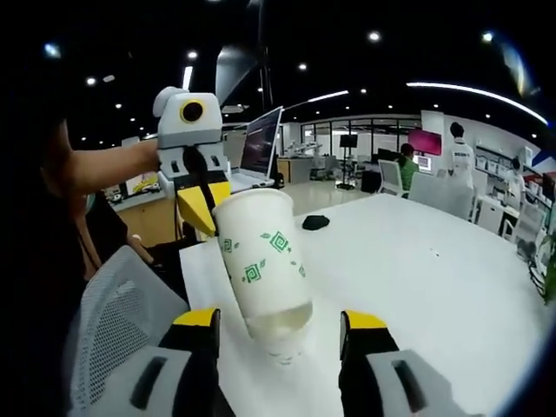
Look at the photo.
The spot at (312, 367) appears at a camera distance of nineteen centimetres.
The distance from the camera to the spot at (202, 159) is eighteen centimetres.
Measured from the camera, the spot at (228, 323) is twenty-seven centimetres away.
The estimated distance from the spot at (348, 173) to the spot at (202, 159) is five hundred twelve centimetres.
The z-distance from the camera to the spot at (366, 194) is three hundred seventy-eight centimetres.
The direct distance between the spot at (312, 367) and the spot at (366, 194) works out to four hundred seventeen centimetres.
